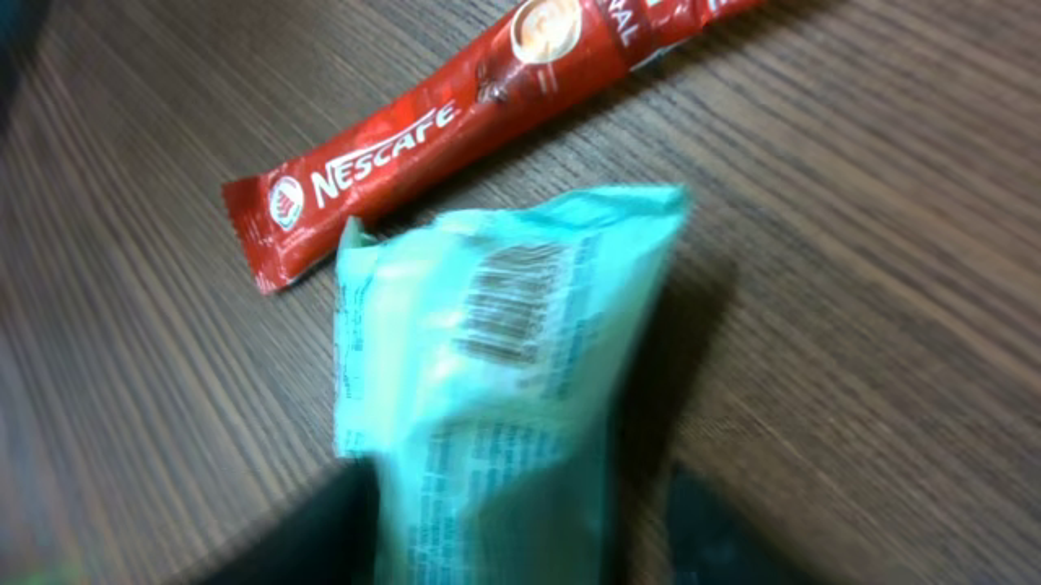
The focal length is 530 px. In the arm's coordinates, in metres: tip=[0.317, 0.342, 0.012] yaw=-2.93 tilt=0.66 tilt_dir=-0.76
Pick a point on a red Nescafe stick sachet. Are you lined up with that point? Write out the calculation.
Red Nescafe stick sachet: at (565, 46)
Where the gripper would land, going straight down: (514, 484)
Offset right in the image ≈ 0.007 m
Offset up in the image ≈ 0.085 m
Image right, in the arm's axes = (cos(yaw), sin(yaw)) = (cos(-2.93), sin(-2.93)) = (-0.978, -0.210)
Image up, in the arm's axes = (-sin(yaw), cos(yaw)) = (0.210, -0.978)
Move = offset right · image right + offset up · image up = 0.007 · (-0.978, -0.210) + 0.085 · (0.210, -0.978) = (0.011, -0.085) m
Target = tip + move = (0.317, 0.342) + (0.011, -0.085) = (0.328, 0.257) m
Distance to move = √(0.011² + (-0.085)²) = 0.086 m
Lined up (within 0.02 m)? 0.086 ≥ 0.02, so no
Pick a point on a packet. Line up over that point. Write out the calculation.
Packet: at (496, 301)
Where the gripper would land, going straight down: (514, 484)
Offset right in the image ≈ 0.003 m
Offset up in the image ≈ 0.032 m
Image right, in the arm's axes = (cos(yaw), sin(yaw)) = (cos(-2.93), sin(-2.93)) = (-0.978, -0.210)
Image up, in the arm's axes = (-sin(yaw), cos(yaw)) = (0.210, -0.978)
Move = offset right · image right + offset up · image up = 0.003 · (-0.978, -0.210) + 0.032 · (0.210, -0.978) = (0.004, -0.032) m
Target = tip + move = (0.317, 0.342) + (0.004, -0.032) = (0.321, 0.310) m
Distance to move = √(0.004² + (-0.032)²) = 0.032 m
Lined up before the move (within 0.02 m)? 0.032 ≥ 0.02, so no
